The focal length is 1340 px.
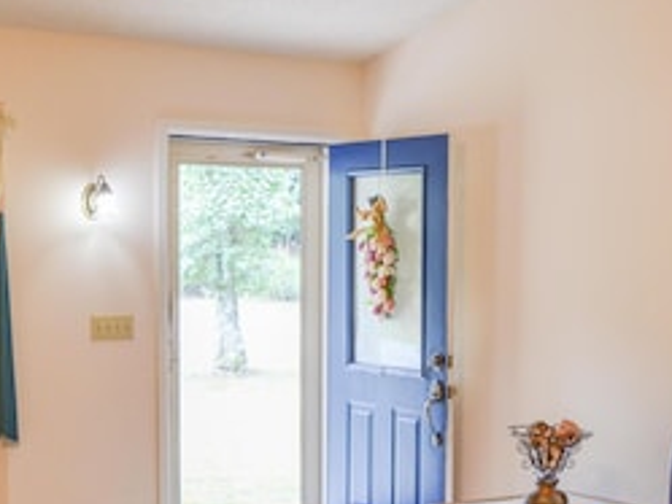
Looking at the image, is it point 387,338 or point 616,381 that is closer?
point 616,381

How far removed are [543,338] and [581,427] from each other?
0.43 m

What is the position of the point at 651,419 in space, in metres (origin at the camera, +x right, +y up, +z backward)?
(1.20, -0.63, -5.01)

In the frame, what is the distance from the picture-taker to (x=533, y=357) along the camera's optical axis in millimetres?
5621

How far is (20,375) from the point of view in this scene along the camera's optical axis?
585 cm

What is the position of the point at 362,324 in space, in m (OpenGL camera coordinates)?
(0.13, -0.35, -6.40)

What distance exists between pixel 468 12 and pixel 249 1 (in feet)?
3.18

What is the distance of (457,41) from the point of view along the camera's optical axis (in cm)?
607

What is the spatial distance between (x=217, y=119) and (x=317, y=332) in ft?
3.89

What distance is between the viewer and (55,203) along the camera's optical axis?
234 inches

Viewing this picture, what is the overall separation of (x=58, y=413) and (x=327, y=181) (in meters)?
1.75

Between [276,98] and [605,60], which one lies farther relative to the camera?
[276,98]

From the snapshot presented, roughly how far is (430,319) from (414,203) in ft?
1.74

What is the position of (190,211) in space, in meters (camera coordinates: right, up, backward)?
(-0.69, 0.19, -6.43)

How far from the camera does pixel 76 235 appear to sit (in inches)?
236

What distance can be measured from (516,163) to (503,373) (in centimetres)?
91

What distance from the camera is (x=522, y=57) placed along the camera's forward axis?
5.71m

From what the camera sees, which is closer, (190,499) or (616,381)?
(616,381)

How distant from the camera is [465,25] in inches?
237

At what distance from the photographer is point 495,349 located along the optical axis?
5.83 meters

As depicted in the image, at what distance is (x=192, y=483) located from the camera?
21.3ft
